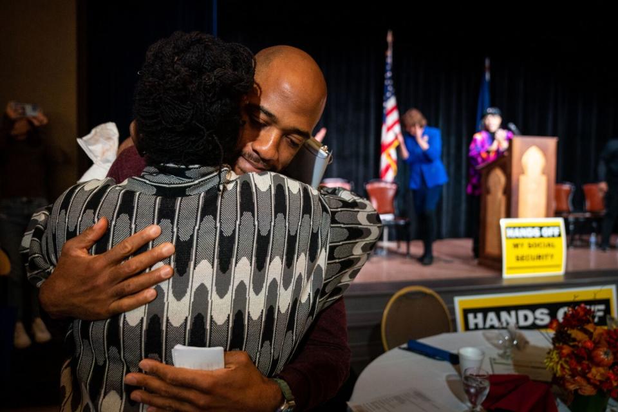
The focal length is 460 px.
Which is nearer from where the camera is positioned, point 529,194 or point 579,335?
point 579,335

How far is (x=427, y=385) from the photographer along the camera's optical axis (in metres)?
1.54

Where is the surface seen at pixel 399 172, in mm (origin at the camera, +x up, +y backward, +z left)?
(562, -7805, -1534)

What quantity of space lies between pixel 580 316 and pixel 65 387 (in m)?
1.32

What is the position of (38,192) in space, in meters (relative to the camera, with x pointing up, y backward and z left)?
(0.10, -3.42, 2.01)

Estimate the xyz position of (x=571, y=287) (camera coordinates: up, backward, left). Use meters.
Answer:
(-0.66, -3.72, -2.12)

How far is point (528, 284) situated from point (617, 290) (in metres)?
0.69

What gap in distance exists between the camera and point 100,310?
2.43 ft

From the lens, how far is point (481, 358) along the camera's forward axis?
1.46 metres

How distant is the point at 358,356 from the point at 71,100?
2.97m

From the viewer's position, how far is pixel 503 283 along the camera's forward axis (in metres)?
3.64

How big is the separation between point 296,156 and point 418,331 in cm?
144

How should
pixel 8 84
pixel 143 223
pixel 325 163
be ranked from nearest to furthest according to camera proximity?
pixel 143 223
pixel 325 163
pixel 8 84

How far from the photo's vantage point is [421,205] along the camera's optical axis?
5203 millimetres

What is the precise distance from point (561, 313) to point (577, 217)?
4.10 metres

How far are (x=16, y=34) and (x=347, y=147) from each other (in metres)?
4.97

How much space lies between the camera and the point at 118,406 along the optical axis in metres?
0.76

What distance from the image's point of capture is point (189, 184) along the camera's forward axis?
750 millimetres

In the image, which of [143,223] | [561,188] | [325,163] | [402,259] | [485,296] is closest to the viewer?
[143,223]

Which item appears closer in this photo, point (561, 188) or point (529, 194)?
point (529, 194)

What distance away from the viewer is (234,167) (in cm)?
108

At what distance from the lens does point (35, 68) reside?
361 centimetres

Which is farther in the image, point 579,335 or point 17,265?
point 17,265
